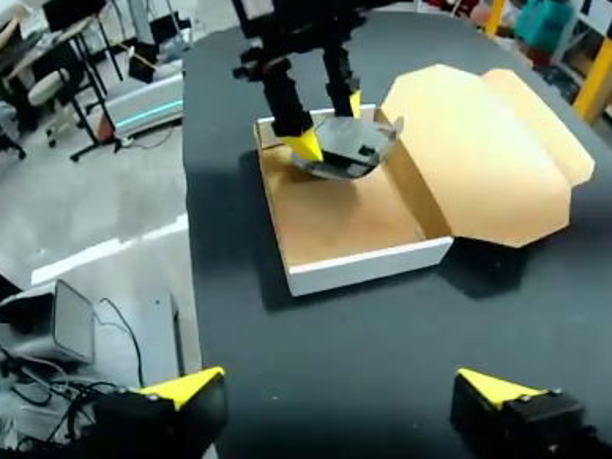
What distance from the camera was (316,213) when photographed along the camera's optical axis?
33.2cm

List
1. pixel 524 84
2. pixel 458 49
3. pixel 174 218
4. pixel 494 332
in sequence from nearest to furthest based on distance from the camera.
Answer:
1. pixel 494 332
2. pixel 524 84
3. pixel 458 49
4. pixel 174 218

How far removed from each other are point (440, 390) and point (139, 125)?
5.900ft

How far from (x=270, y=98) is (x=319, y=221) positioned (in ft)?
0.446

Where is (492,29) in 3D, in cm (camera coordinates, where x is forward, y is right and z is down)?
(84.6, 61.5, -70.3)

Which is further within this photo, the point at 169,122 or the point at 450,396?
the point at 169,122

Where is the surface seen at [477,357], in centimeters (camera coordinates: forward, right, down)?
(24.3, 14.7, 11.0)

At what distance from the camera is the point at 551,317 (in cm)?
25.4

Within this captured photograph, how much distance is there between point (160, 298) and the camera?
100.7 cm

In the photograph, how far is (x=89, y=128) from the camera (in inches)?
61.75

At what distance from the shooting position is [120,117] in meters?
1.471

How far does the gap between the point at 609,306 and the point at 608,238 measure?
0.107 meters

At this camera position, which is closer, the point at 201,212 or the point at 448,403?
the point at 448,403

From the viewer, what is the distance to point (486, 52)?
581mm

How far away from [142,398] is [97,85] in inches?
74.85

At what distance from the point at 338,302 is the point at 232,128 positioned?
0.909 feet

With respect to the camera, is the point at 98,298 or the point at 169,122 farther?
the point at 169,122

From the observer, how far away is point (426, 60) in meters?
0.534

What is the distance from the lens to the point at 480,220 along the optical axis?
0.848 ft

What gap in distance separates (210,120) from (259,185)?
15.8 centimetres

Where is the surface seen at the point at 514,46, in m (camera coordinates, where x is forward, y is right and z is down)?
(2.008, 1.660, -1.548)

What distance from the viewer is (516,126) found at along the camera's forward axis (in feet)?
0.952

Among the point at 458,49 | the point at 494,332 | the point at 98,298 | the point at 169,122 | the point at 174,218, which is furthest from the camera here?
the point at 169,122
